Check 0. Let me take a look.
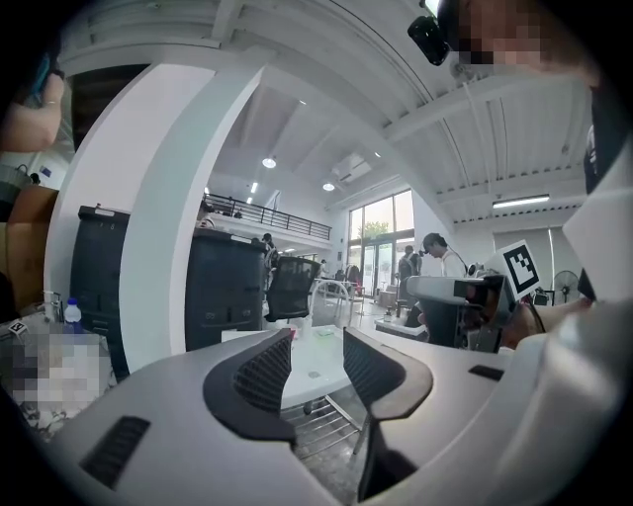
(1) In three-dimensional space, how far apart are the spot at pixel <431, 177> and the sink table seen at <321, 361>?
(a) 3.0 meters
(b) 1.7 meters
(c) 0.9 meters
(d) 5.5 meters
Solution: (a) 3.0 meters
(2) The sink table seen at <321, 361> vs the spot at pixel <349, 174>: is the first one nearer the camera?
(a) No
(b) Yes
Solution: (b) Yes
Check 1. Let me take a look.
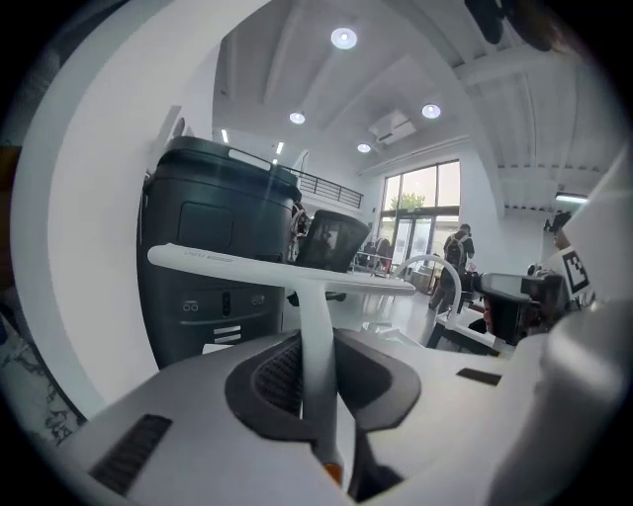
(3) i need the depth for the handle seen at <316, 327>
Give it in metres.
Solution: 0.1 meters.
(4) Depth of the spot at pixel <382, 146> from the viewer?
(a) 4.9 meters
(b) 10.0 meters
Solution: (a) 4.9 meters
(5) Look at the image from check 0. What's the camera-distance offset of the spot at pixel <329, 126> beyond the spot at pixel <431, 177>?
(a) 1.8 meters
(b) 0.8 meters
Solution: (a) 1.8 meters
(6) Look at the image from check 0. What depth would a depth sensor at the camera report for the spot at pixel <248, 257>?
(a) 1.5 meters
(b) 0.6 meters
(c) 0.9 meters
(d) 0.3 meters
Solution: (c) 0.9 meters
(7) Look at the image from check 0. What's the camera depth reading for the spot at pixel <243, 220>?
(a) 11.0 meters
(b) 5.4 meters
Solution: (b) 5.4 meters
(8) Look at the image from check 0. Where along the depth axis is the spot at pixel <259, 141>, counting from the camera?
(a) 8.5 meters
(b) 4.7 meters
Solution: (b) 4.7 meters
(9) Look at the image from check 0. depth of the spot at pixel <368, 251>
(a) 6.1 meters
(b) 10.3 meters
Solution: (a) 6.1 meters
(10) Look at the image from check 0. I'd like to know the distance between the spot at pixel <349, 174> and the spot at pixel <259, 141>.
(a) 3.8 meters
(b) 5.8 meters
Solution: (a) 3.8 meters
